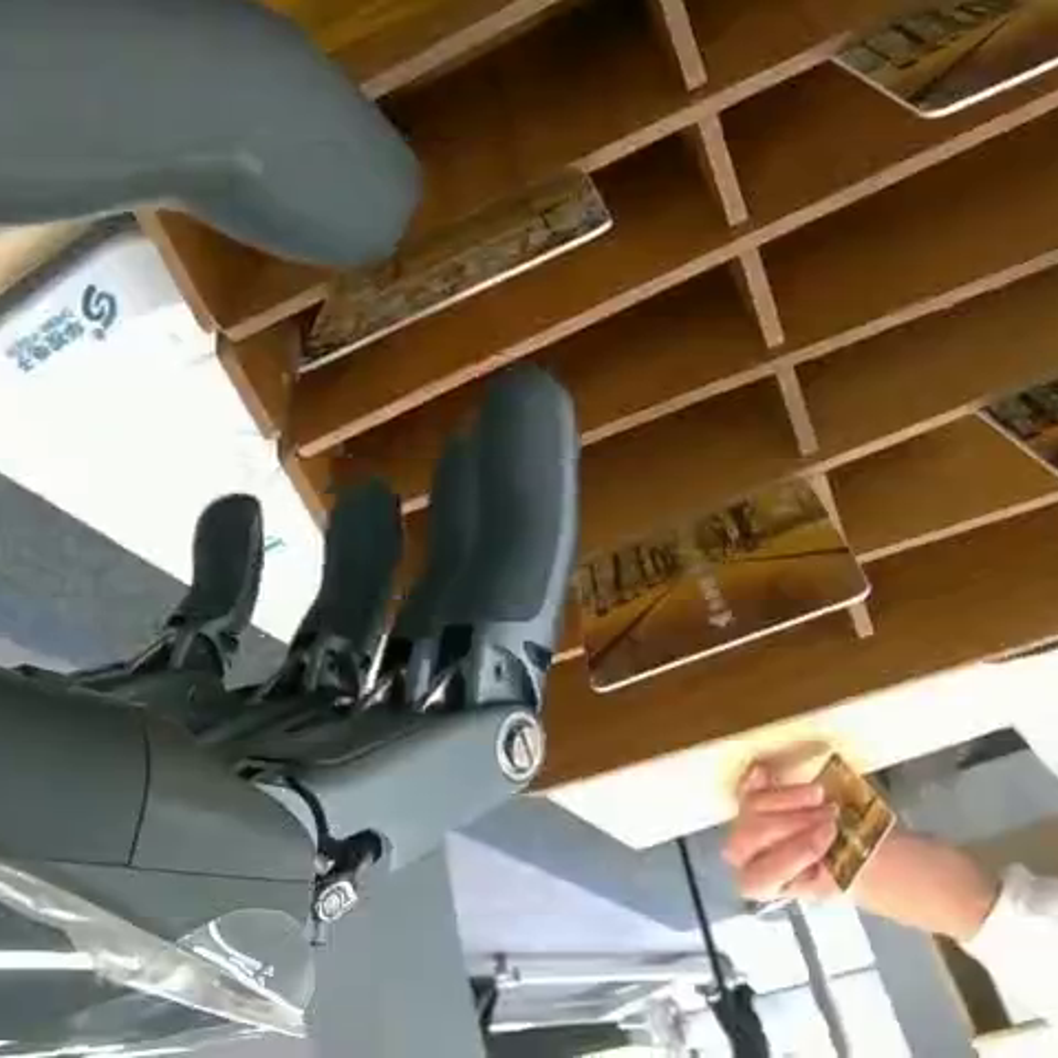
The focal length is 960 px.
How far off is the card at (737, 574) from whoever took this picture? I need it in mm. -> Depth: 178 mm.
